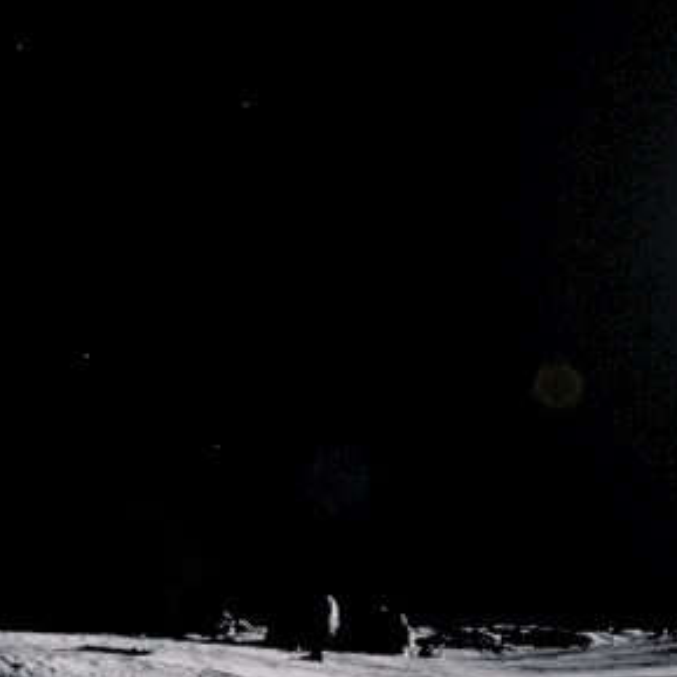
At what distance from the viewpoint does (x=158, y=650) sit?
64315 mm

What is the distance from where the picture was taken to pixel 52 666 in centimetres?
4180

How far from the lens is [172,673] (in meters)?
45.3

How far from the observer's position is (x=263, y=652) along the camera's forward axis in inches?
3018

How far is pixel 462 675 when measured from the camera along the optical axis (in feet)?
235

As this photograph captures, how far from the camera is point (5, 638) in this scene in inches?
2312
